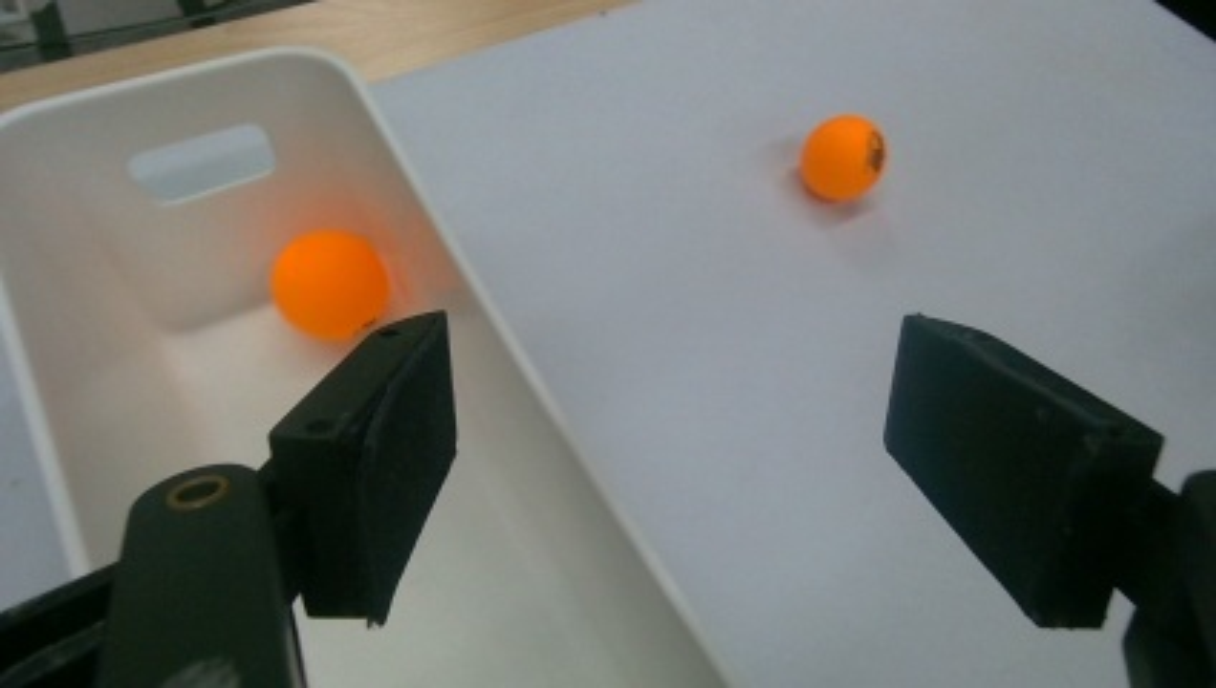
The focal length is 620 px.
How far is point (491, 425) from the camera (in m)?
0.222
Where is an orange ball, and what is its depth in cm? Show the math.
Position in the image: (328, 276)
Edge pixels: (306, 233), (351, 336)
Size in pixels = sqrt((351 - 306)**2 + (336 - 233)**2) = 112 px
Physical size ~ 4.0 cm
Distance from the camera = focal length * physical size / size in pixels = 620 * 4.0 / 112 = 22.1 cm
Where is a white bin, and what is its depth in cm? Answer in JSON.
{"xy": [167, 365], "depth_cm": 22.6}
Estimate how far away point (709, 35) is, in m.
0.370
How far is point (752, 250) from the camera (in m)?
0.297
